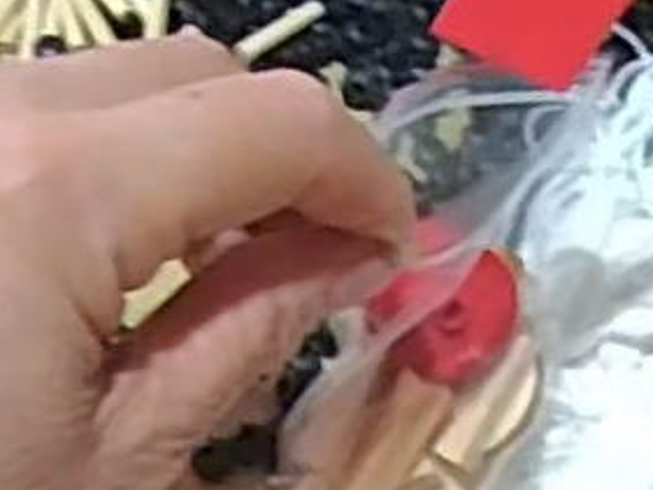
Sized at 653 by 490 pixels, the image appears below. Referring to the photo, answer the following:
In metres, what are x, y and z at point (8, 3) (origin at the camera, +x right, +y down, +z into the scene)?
(-0.089, -0.067, 0.421)

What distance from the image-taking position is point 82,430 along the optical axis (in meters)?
0.212

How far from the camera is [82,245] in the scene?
205mm

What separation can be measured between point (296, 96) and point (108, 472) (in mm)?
63

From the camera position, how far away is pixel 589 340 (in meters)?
0.349

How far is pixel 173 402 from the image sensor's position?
0.229 meters

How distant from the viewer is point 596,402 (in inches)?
13.52

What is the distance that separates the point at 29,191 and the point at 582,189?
0.189m

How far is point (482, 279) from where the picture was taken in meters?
0.304

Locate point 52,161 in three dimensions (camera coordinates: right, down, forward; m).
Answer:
(-0.037, -0.011, 0.205)

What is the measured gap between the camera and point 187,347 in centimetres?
23.3

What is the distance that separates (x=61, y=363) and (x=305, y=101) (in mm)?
55

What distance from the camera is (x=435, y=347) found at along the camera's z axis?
0.305 m

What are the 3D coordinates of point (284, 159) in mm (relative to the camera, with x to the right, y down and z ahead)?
(-6, -13, 223)

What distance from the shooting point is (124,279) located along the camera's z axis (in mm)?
211
